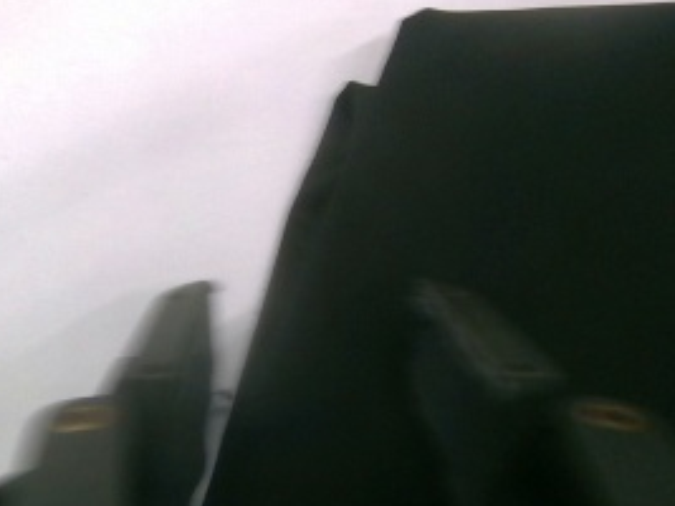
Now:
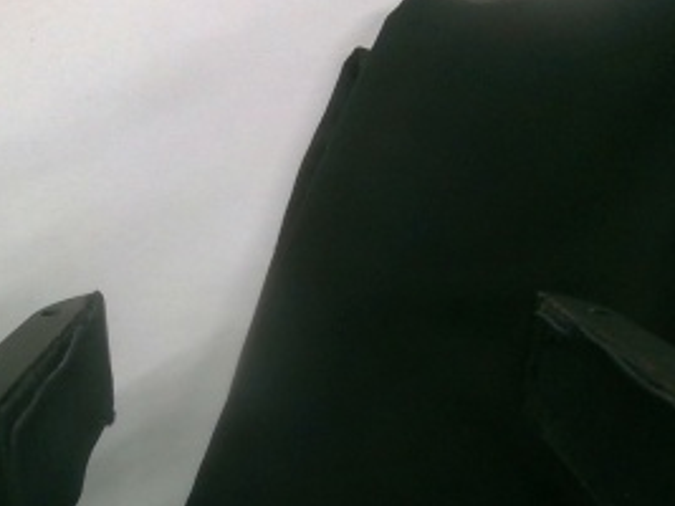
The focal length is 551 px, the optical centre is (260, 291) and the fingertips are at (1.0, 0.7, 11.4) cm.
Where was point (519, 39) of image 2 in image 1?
[528, 59]
